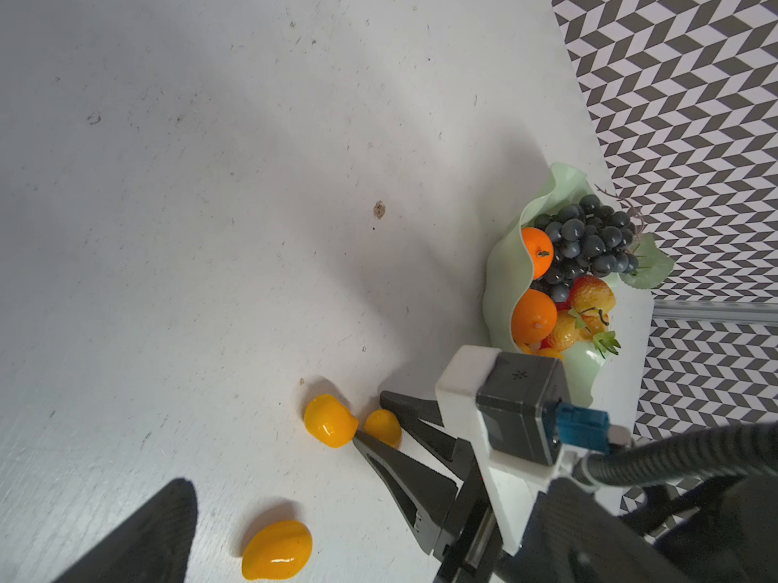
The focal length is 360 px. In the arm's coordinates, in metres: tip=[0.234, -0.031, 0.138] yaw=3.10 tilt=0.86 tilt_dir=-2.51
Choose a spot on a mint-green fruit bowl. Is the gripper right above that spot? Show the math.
Mint-green fruit bowl: pixel (504, 275)
Going straight down, the gripper lands at: (197, 392)
Gap right in the image: about 0.231 m
Gap up in the image: about 0.059 m
Image right, in the arm's axes = (cos(yaw), sin(yaw)) = (cos(3.10), sin(3.10)) = (-0.999, 0.042)
Image up, in the arm's axes = (-sin(yaw), cos(yaw)) = (-0.042, -0.999)
Move = gap right * image right + gap up * image up = 0.231 * (-0.999, 0.042) + 0.059 * (-0.042, -0.999) = (-0.233, -0.049) m
Goal = tip + move = (0.234, -0.031) + (-0.233, -0.049) = (0.001, -0.080) m
Length of the move = sqrt((-0.233)^2 + (-0.049)^2) = 0.238 m
Lined up (within 0.02 m)? 0.238 >= 0.02, so no
